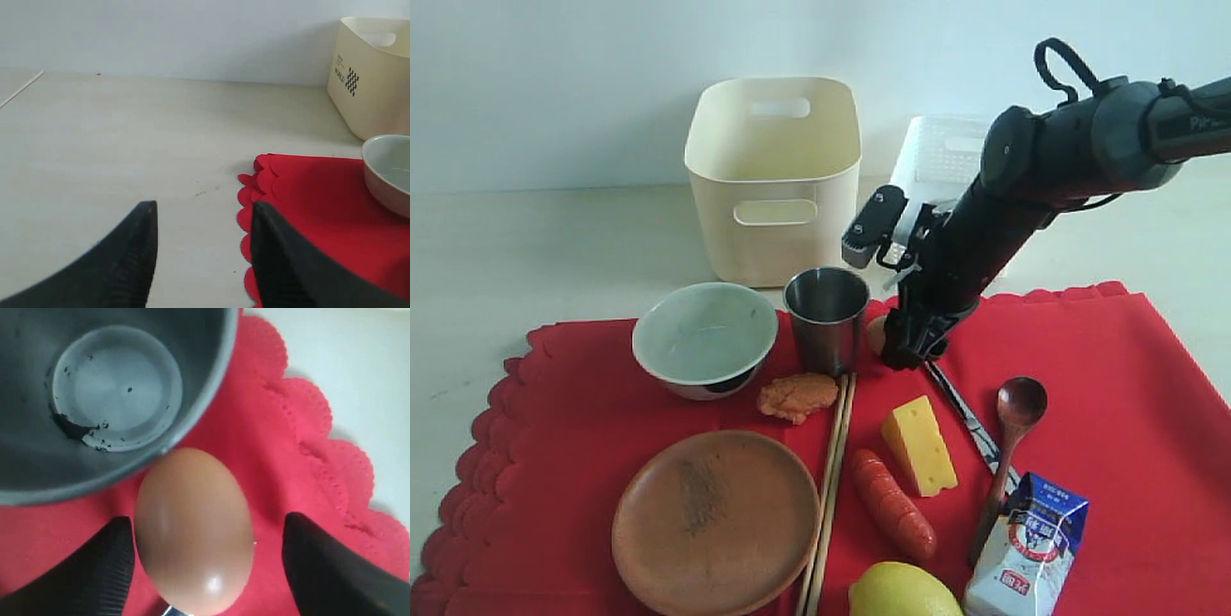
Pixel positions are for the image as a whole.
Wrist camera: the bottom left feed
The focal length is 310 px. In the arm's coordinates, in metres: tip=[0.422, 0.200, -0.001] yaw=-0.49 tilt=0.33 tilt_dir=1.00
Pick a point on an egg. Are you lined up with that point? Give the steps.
Egg: at (191, 526)
Going straight down, the gripper lands at: (207, 537)
Gap right in the picture: about -0.007 m
Gap up in the picture: about 0.011 m
Picture right, in the arm's axes = (cos(yaw), sin(yaw)) = (cos(-0.49), sin(-0.49)) = (0.882, -0.471)
Picture up, in the arm's axes = (-sin(yaw), cos(yaw)) = (0.471, 0.882)
Move = gap right * picture right + gap up * picture up = -0.007 * (0.882, -0.471) + 0.011 * (0.471, 0.882) = (-0.001, 0.013) m
New position = tip + move = (0.422, 0.200) + (-0.001, 0.013) = (0.421, 0.213) m
Length of the move = sqrt((-0.001)^2 + 0.013^2) = 0.013 m
Lined up (within 0.02 m)? 0.013 < 0.02, so yes
